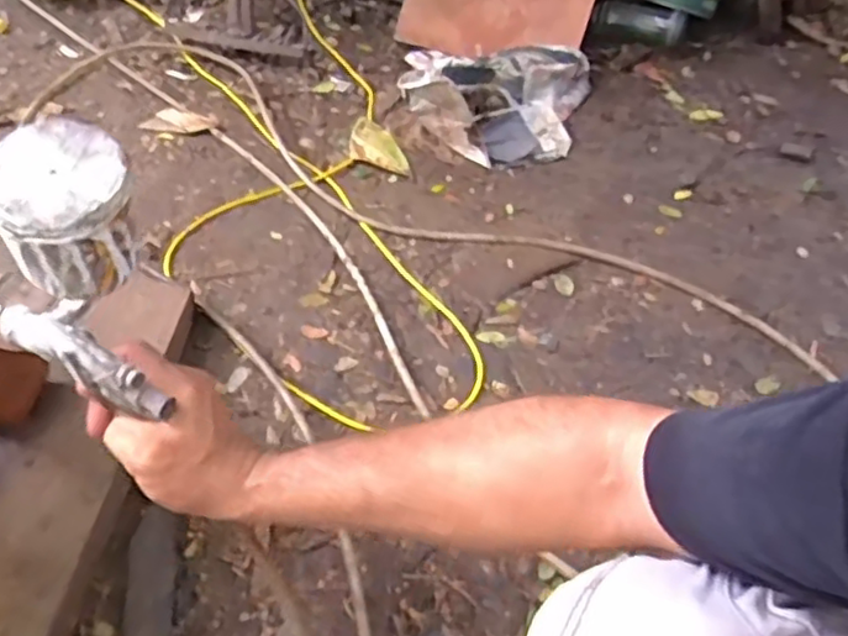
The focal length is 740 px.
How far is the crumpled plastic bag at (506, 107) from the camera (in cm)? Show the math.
Endpoints: (400, 92), (591, 87)
Real size ≈ 36.7 cm
Apparent size = √((591 − 400)² + (92 − 87)²) = 191 px
Depth = focal length × real size ÷ apparent size = 740 × 36.7 ÷ 191 = 142.2 cm
